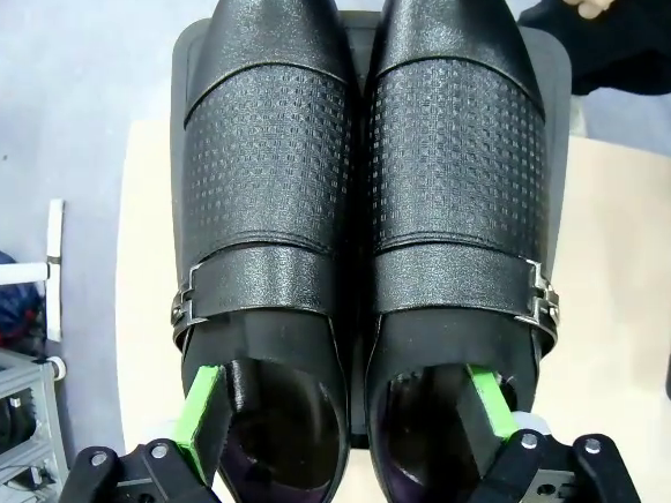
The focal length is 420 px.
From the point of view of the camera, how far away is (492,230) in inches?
5.21

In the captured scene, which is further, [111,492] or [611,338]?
[611,338]

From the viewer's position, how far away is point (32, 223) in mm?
1316

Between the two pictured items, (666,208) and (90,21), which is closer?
(666,208)

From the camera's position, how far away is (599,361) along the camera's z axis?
0.290 metres

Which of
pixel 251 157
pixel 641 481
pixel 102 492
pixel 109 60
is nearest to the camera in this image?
pixel 102 492

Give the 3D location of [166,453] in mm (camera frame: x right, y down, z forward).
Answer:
(-42, 50, 90)

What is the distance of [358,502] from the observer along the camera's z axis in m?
0.307

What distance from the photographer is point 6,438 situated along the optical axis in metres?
0.974

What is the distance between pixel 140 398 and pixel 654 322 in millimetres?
454

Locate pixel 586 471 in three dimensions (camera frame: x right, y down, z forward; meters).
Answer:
(0.061, 0.054, 0.079)

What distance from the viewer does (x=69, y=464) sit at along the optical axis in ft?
4.271

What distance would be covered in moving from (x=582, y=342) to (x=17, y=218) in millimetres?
1804

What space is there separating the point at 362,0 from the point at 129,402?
118.6 centimetres

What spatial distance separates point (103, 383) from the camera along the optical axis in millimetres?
1282

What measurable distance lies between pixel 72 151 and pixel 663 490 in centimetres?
176.3

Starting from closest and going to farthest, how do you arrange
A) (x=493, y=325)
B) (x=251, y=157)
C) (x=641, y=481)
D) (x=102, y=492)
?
(x=102, y=492), (x=493, y=325), (x=251, y=157), (x=641, y=481)

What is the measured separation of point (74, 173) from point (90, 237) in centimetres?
25.0

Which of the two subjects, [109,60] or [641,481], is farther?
[109,60]

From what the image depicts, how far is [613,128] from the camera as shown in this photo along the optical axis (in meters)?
1.043

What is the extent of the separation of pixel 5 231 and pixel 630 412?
1.936m

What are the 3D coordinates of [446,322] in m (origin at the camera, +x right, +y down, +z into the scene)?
(0.033, 0.021, 0.119)

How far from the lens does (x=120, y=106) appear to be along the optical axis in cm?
127.6
